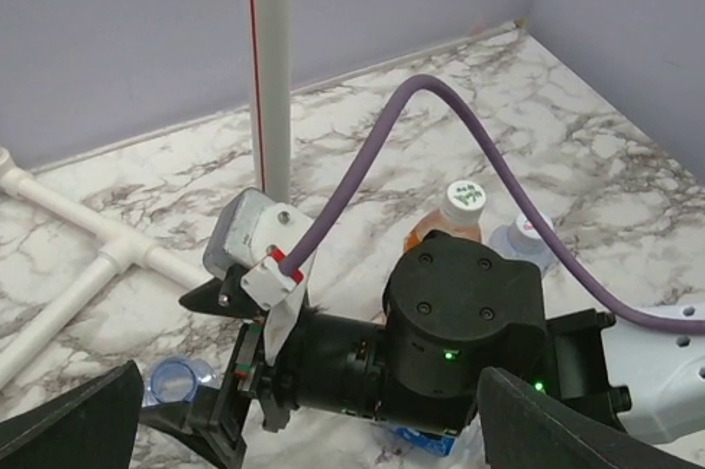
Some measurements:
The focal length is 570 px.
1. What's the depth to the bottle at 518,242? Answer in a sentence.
The depth at the bottle at 518,242 is 0.46 metres.
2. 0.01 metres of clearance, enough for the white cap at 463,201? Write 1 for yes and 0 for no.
0
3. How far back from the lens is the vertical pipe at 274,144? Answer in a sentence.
In camera coordinates, the vertical pipe at 274,144 has a depth of 0.36 metres.
